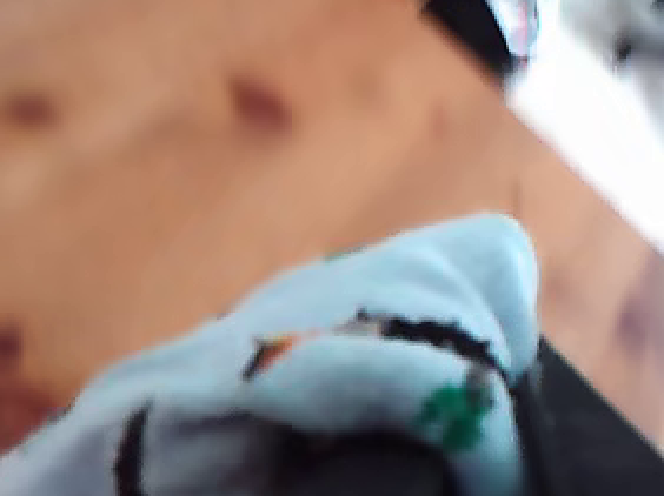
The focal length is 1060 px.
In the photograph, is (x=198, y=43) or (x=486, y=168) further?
(x=486, y=168)

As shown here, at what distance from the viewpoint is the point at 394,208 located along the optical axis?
0.511m

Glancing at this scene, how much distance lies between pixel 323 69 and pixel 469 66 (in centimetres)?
10.8

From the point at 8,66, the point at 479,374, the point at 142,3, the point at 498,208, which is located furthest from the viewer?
the point at 498,208

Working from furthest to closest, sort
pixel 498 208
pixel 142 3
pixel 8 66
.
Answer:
1. pixel 498 208
2. pixel 142 3
3. pixel 8 66

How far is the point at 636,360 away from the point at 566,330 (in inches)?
1.85

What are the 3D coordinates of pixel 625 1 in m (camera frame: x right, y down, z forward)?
(0.636, -0.536, 2.231)

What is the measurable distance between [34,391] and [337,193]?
173 mm

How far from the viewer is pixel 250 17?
531 millimetres

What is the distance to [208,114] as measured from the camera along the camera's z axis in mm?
481

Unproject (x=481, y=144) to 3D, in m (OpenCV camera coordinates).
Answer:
(0.081, -0.056, 0.574)

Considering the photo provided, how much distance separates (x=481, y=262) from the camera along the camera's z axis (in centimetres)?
12.5

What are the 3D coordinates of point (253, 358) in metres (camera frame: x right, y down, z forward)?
(-0.008, 0.011, 0.108)

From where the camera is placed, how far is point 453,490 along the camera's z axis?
0.104m

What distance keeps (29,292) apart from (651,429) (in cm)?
30.1

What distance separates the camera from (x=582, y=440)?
0.333 feet

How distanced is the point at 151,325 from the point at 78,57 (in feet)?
0.419

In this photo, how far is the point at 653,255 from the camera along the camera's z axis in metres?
0.602

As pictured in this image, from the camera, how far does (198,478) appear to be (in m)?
0.110

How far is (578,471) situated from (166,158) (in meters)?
0.375

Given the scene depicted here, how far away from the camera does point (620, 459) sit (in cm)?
9.7

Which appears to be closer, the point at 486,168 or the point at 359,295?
the point at 359,295

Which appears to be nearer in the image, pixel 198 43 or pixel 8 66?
pixel 8 66
